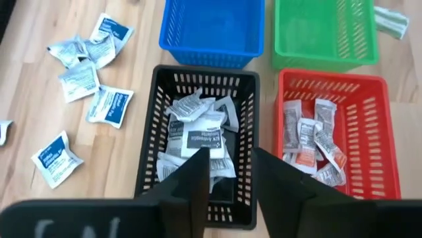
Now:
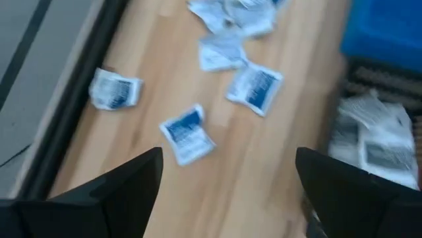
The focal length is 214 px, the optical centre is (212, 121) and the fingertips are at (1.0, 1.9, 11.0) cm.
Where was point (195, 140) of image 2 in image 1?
[63, 162]
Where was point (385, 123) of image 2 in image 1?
[201, 113]
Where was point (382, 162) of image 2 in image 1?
[200, 144]
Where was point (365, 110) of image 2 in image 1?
[187, 106]
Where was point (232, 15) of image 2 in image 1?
[85, 52]
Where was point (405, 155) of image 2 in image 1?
[217, 134]
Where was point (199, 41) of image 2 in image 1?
[60, 79]
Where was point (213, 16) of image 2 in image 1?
[70, 56]
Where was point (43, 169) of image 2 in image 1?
out of view
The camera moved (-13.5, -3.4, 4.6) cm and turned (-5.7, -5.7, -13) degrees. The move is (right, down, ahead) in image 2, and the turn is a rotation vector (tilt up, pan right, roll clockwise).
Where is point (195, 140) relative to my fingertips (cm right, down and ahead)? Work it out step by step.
Same point in image 1: (63, 162)
Lens distortion: small
Without the rotation = (63, 162) rotated by (5.7, 5.7, 13) degrees = (91, 109)
Disparity in x = 91 - 195 = -104 px
Pixels from centre = 91 - 212 = -121 px
Depth = (focal length · move right - pixels from centre · move ahead) / disparity = (214 · (-13.5) - (-121) · 4.6) / (-104) = (-2889 - (-556.6)) / (-104) = -2332.4 / (-104) = 22.4 cm
Right of the camera = (x - centre x) · depth / focal length = (195 - 212) · 22.4 / 214 = -1.8 cm
Down from the camera = (y - centre y) · depth / focal length = (140 - 121) · 22.4 / 214 = 2.0 cm
Offset = (right, down, depth) - fingertips = (-1.8, 2.0, 22.4) - (1.0, 1.9, 11.0) = (-2.8, 0.1, 11.4) cm
Between the fingers? no
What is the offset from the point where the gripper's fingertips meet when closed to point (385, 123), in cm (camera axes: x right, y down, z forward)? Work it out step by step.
Same point in image 1: (201, 113)
Lens distortion: small
Without the rotation = (201, 113) rotated by (5.7, 5.7, 13) degrees = (227, 92)
Disparity in x = 227 - 385 = -158 px
Pixels from centre = 227 - 212 = 15 px
Depth = (focal length · move right - pixels from centre · move ahead) / disparity = (214 · (-13.5) - 15 · 4.6) / (-158) = (-2889 - 69) / (-158) = -2958 / (-158) = 18.7 cm
Right of the camera ≈ 15.3 cm
Down from the camera ≈ 0.2 cm
Offset = (right, down, depth) - fingertips = (15.3, 0.2, 18.7) - (1.0, 1.9, 11.0) = (14.3, -1.7, 7.7) cm
Between the fingers? no
